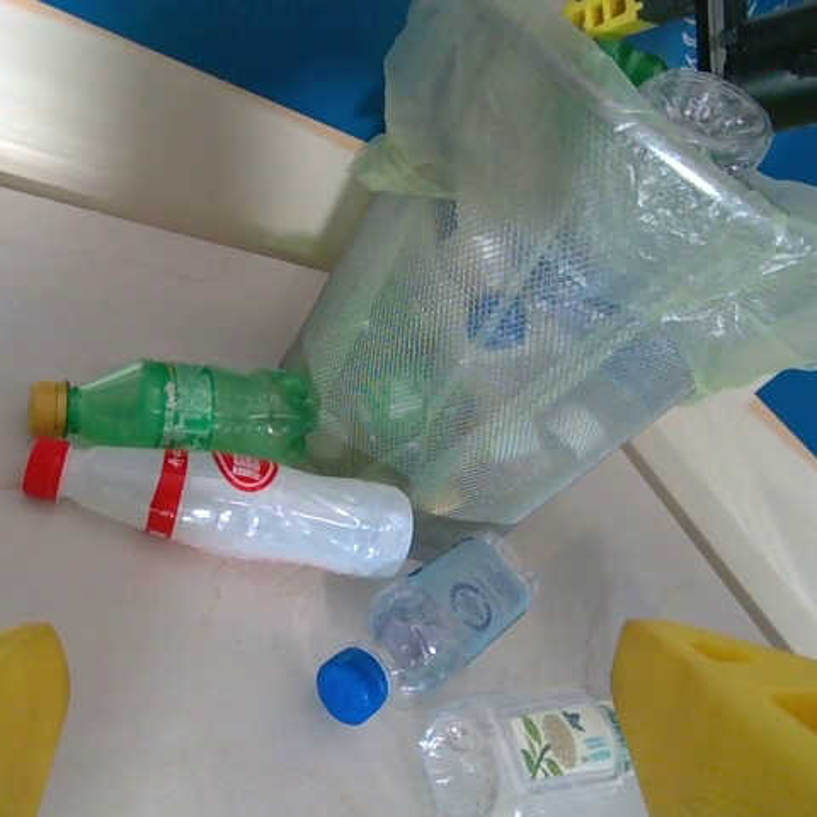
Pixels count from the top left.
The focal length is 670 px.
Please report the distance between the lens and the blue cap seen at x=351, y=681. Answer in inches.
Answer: 12.1 in
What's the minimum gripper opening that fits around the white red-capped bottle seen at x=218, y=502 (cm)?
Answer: 5.0 cm
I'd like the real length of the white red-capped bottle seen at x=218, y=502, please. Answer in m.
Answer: 0.202 m
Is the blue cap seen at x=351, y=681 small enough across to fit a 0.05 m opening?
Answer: Yep
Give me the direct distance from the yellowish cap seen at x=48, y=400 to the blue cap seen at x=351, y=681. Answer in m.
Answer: 0.207 m
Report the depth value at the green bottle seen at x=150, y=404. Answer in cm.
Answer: 35.5 cm
